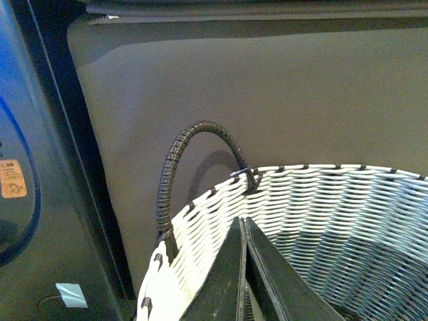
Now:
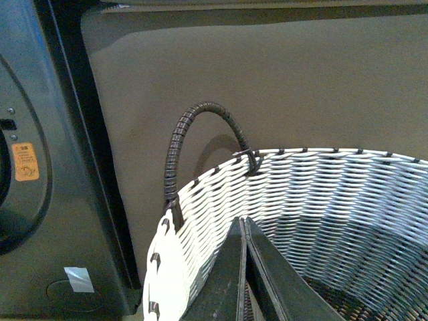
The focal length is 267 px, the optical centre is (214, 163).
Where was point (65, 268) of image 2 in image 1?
[57, 284]
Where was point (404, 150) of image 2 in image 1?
[408, 165]
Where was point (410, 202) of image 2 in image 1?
[414, 219]
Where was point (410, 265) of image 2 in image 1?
[413, 283]
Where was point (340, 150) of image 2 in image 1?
[342, 166]
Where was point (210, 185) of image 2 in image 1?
[207, 208]
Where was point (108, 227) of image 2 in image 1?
[100, 243]
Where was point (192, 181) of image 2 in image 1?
[187, 206]
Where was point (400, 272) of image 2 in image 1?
[402, 290]
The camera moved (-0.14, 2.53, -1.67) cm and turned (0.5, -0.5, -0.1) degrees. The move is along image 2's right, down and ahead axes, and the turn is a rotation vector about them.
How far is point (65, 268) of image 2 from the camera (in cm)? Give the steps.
Match in image 1: (57, 284)
Lens distortion: small
Corrected for the turn = (57, 284) rotated by (-0.5, 0.5, 0.1) degrees = (59, 286)
Shift in y = 286 - 268 = 18 px
Pixels from centre = 286 - 163 = 123 px
Depth = (focal length * move down - pixels from centre * move ahead) / shift = (267 * 2.53 - 123 * (-1.67)) / 18 = (675.51 - (-205.41)) / 18 = 880.92 / 18 = 48.9 cm
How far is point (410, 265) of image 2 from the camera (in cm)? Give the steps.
Match in image 1: (413, 283)
Lens distortion: small
Corrected for the turn = (413, 283) rotated by (-0.5, 0.5, 0.1) degrees = (417, 287)
Shift in y = 287 - 265 = 22 px
Pixels from centre = 287 - 163 = 124 px
Depth = (focal length * move down - pixels from centre * move ahead) / shift = (267 * 2.53 - 124 * (-1.67)) / 22 = (675.51 - (-207.08)) / 22 = 882.59 / 22 = 40.1 cm
